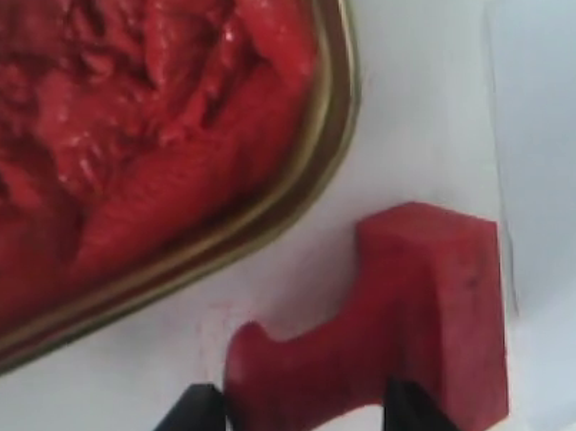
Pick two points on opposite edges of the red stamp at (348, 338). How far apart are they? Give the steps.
True size ≈ 5.1 cm
Edge pixels: (226, 363), (502, 308)
Size in the image = √((502 − 226)² + (363 − 308)²) = 281 px
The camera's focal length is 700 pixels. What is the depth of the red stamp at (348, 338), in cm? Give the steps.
Distance = focal length × true size ÷ size in the image = 700 × 5.1 ÷ 281 = 12.7 cm
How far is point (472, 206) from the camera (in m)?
0.148
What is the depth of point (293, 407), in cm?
12.0
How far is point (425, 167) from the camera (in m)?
0.140
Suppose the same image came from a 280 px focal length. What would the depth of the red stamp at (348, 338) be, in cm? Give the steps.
Distance = focal length × true size ÷ size in the image = 280 × 5.1 ÷ 281 = 5.1 cm
